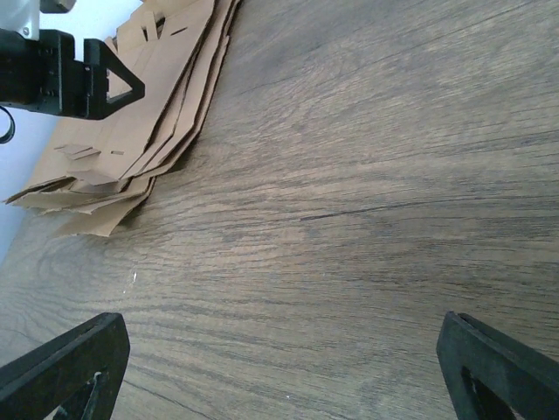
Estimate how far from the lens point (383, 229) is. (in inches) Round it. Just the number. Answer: 7
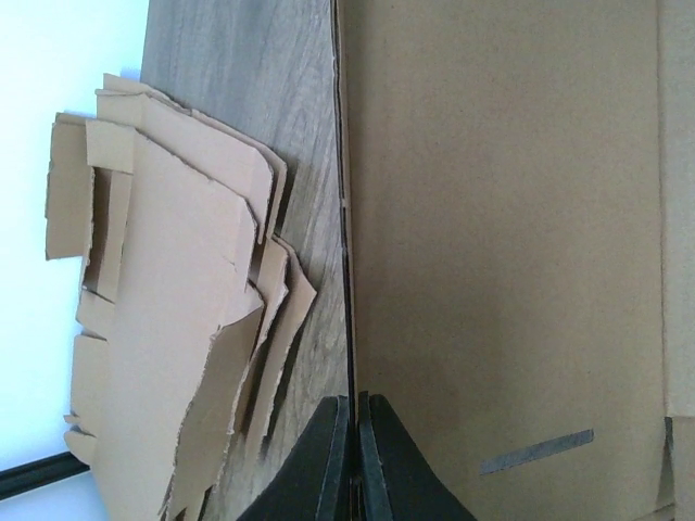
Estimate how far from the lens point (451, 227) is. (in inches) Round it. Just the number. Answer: 6
